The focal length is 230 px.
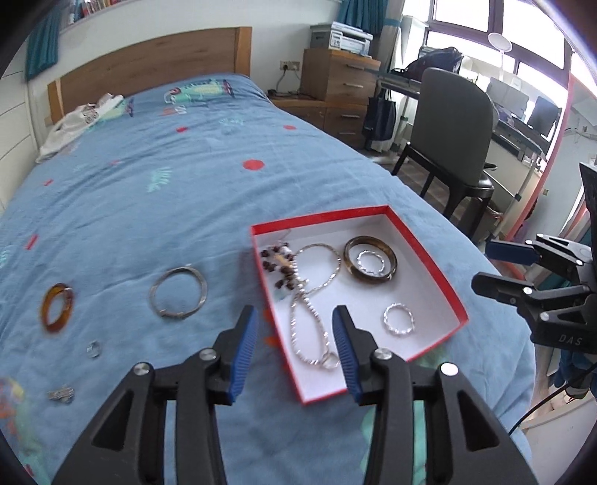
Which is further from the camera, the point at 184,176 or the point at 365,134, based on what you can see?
the point at 365,134

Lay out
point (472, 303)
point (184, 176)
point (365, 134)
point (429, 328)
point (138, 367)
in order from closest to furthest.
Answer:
point (138, 367) → point (429, 328) → point (472, 303) → point (184, 176) → point (365, 134)

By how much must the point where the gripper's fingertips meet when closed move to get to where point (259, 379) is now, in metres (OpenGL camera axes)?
(-0.033, -0.083, -0.055)

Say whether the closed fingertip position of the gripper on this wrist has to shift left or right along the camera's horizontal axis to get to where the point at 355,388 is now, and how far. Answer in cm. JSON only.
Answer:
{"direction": "right", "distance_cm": 2.2}

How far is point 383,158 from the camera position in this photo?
5.647ft

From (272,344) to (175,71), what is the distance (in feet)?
5.633

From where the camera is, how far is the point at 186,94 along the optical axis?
0.899 meters

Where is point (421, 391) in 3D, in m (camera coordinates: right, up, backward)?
(0.045, -0.051, -0.062)

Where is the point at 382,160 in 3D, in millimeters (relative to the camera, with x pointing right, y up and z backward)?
(715, 754, -1695)

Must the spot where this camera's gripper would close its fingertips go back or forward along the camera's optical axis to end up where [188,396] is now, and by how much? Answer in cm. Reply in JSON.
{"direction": "back", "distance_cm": 7.6}

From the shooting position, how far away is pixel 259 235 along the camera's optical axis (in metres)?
0.279

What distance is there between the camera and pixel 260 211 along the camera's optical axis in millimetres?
341

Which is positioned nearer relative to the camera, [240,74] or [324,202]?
[324,202]

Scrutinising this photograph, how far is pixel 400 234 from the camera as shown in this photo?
0.983 ft

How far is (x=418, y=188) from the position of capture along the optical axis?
148.9 cm

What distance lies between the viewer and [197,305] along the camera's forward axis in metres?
0.227

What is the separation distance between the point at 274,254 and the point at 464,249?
1.098 feet

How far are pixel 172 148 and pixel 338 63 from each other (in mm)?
1391

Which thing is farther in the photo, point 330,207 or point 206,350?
point 330,207

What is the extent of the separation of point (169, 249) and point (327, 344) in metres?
0.228

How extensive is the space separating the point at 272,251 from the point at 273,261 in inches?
0.61

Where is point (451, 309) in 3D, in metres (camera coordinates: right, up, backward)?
(0.188, -0.070, -0.224)

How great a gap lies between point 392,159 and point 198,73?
5.482 feet

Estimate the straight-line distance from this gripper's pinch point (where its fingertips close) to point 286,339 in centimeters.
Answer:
10.5

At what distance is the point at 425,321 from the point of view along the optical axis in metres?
0.237

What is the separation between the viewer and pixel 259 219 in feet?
1.080

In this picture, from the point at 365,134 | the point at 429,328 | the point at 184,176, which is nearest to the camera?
the point at 429,328
